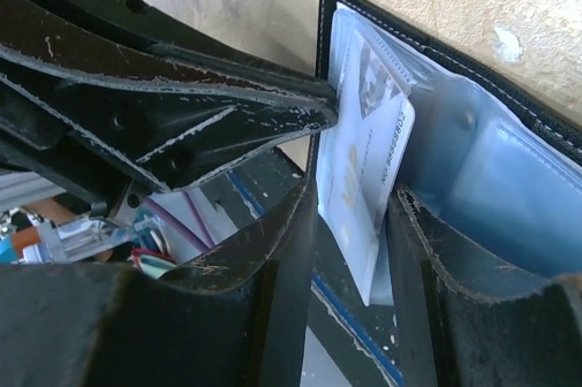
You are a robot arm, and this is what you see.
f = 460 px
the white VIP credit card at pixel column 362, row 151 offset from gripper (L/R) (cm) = right 0.5
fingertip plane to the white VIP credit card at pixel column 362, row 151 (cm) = 1.1
